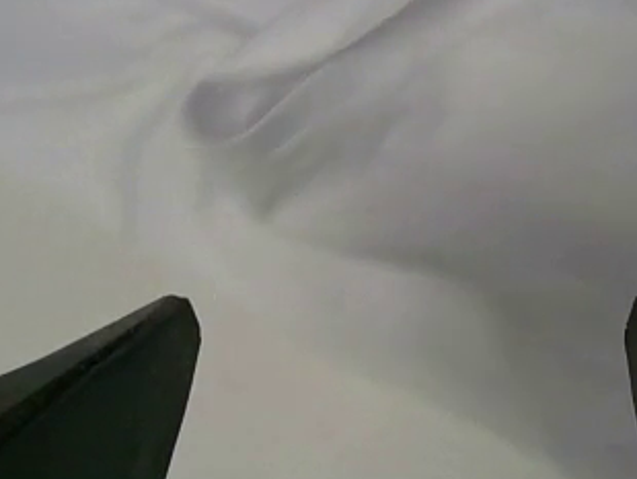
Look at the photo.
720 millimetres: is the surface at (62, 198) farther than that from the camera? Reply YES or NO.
NO
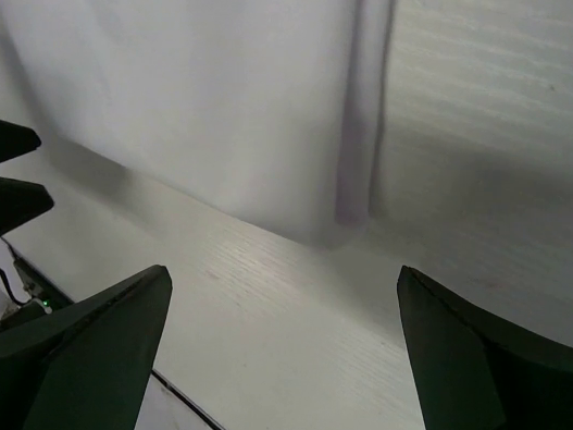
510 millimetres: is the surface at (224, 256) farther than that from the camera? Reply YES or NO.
NO
